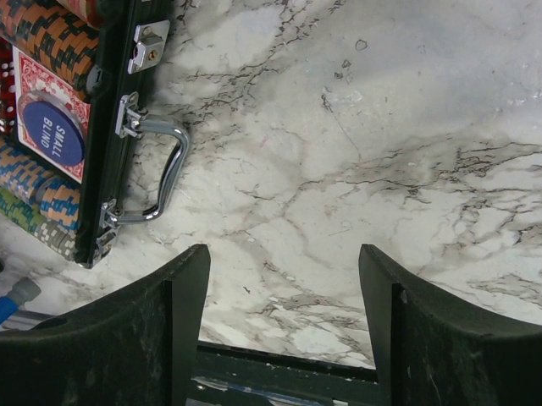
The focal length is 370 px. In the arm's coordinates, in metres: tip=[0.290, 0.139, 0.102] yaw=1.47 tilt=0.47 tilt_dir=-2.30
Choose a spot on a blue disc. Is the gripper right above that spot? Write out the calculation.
Blue disc: pixel (52, 130)
Going straight down, the gripper lands at: (347, 157)
Gap right in the picture ≈ -0.194 m
Gap up in the picture ≈ 0.003 m
Picture right, in the arm's axes = (cos(yaw), sin(yaw)) = (cos(1.47), sin(1.47)) = (0.101, 0.995)
Picture up, in the arm's axes = (-sin(yaw), cos(yaw)) = (-0.995, 0.101)
Move = gap right · picture right + gap up · picture up = -0.194 · (0.101, 0.995) + 0.003 · (-0.995, 0.101) = (-0.023, -0.193) m
Goal = tip + move = (0.290, 0.139) + (-0.023, -0.193) = (0.267, -0.054) m
Distance to move = √((-0.023)² + (-0.193)²) = 0.194 m
Lined up (within 0.02 m)? 0.194 ≥ 0.02, so no
